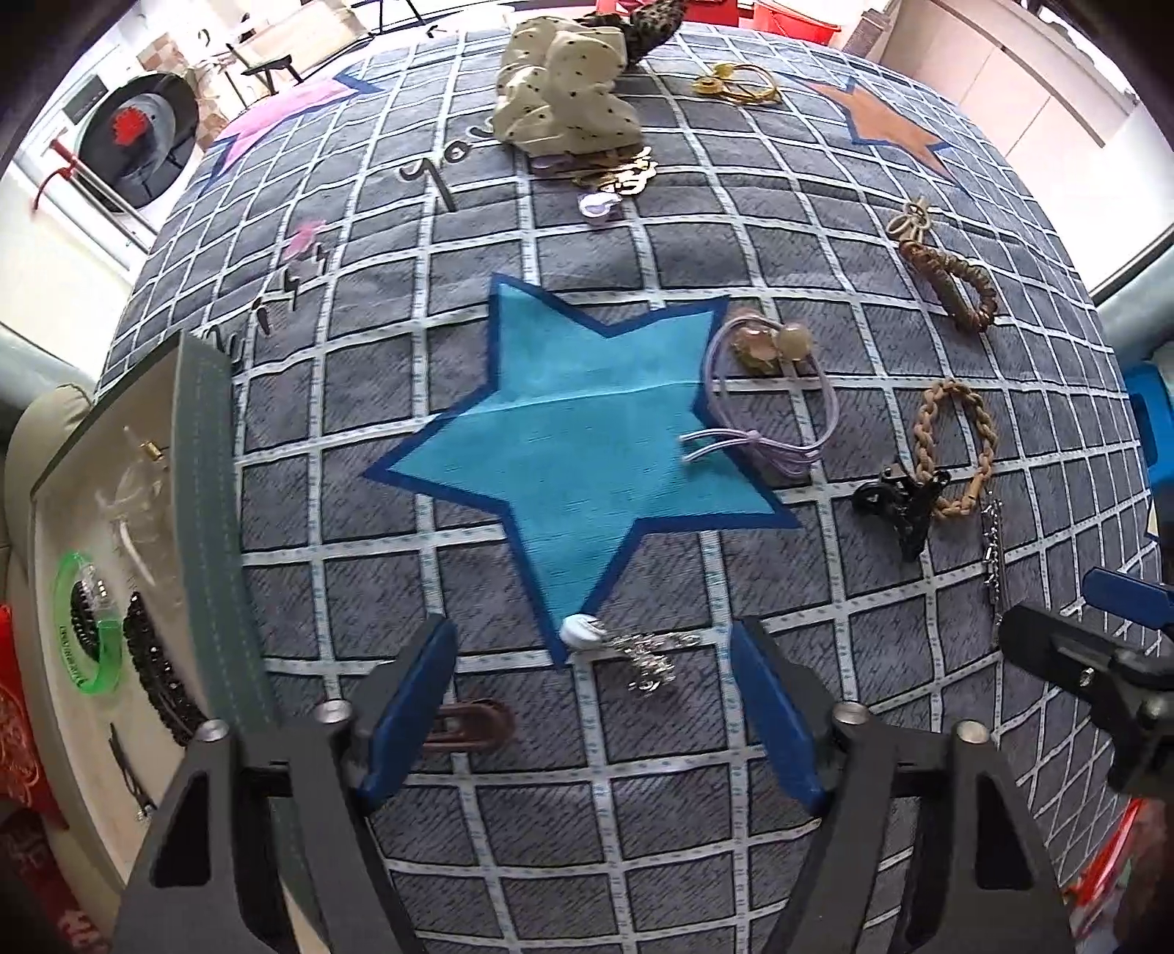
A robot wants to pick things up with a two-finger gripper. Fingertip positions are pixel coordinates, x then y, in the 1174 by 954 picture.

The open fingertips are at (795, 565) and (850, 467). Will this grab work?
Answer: No

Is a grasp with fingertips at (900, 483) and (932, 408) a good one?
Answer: No

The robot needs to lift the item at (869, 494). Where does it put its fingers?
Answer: [[877, 553], [927, 470]]

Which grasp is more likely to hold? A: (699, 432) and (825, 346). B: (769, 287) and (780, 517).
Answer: B

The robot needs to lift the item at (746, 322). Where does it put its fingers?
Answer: [[776, 290], [784, 516]]

